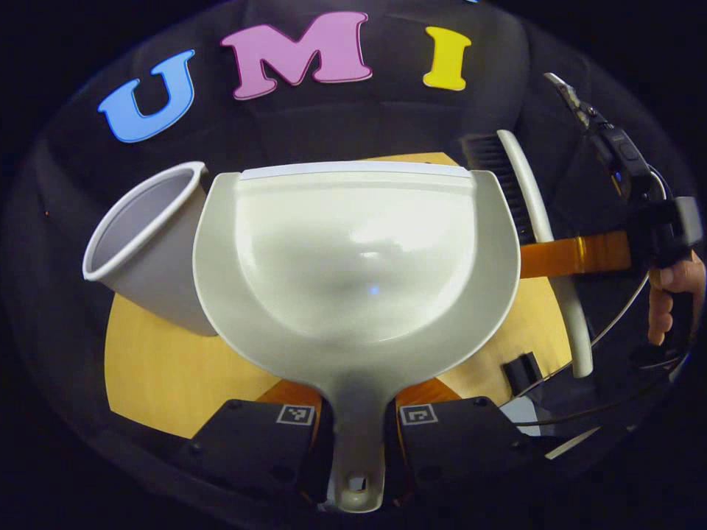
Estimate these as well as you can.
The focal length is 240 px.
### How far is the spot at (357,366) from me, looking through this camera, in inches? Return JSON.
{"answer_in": 5.2}

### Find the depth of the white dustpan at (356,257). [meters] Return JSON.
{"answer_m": 0.160}

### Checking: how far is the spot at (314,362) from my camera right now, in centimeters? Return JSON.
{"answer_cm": 13.1}

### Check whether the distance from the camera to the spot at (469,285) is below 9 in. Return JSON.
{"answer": true}

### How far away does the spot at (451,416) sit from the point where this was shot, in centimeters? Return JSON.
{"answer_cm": 7.2}

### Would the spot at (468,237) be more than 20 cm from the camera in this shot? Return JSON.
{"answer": false}

